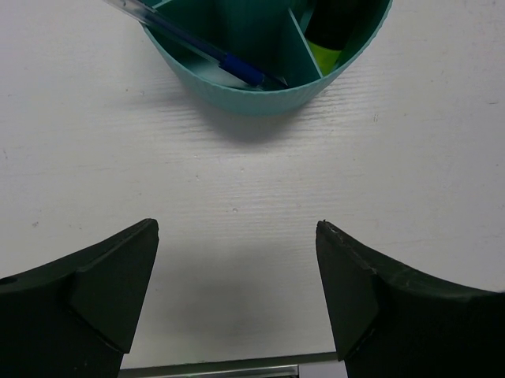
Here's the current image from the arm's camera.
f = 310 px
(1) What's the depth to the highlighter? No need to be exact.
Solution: 187 mm
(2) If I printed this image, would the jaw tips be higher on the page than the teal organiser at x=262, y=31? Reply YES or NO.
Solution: NO
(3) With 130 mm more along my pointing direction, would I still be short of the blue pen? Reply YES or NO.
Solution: NO
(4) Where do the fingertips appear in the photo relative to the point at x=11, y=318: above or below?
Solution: above
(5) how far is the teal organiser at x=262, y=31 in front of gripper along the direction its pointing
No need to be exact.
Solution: 107 mm
